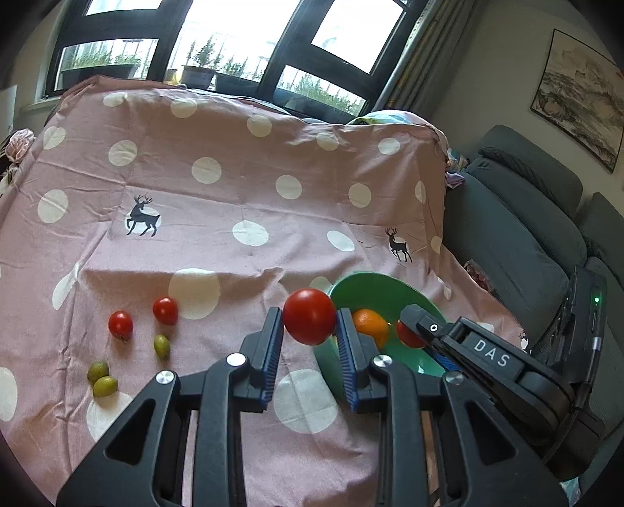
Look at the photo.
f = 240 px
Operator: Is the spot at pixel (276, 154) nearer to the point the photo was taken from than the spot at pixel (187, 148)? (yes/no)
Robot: No
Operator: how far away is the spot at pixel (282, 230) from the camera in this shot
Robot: 0.456 m
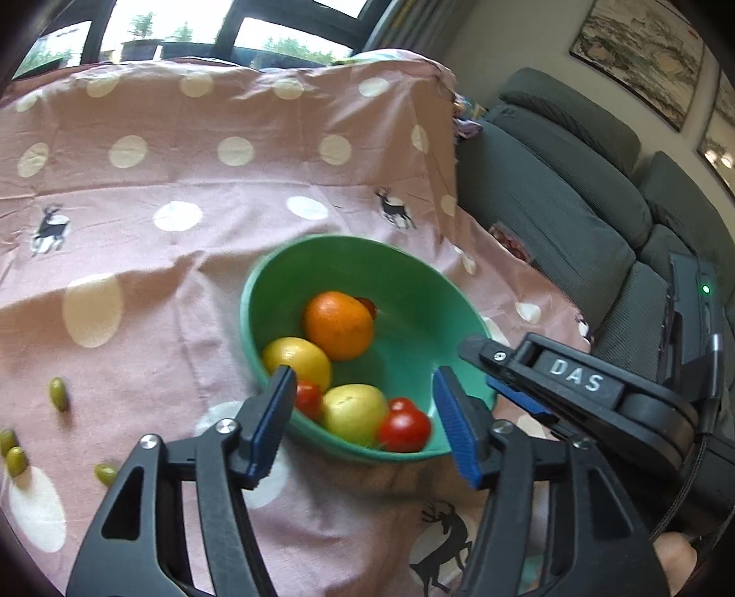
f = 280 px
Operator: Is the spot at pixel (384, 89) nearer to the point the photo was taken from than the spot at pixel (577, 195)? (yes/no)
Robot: Yes
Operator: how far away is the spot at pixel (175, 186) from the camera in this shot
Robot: 0.316 m
